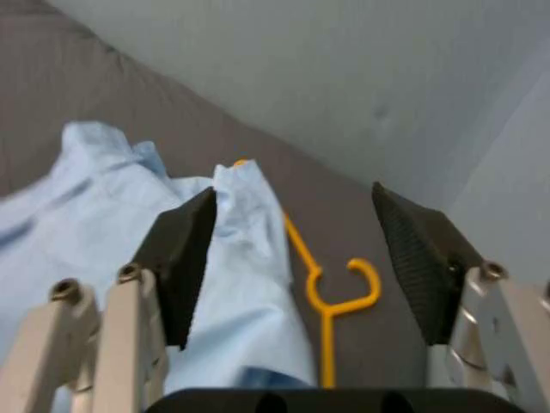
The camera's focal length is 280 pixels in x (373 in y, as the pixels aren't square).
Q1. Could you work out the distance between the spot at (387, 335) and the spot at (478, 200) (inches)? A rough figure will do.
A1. Straight line: 10 inches.

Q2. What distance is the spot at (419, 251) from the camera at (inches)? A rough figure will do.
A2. The spot at (419, 251) sits about 4 inches away.

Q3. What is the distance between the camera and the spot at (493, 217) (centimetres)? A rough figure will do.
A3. 41 centimetres or so.

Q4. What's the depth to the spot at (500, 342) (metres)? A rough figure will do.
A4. 0.07 metres from the camera.

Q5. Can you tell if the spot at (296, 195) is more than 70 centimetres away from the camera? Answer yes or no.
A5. no

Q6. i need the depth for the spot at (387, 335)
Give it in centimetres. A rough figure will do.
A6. The spot at (387, 335) sits about 39 centimetres away.

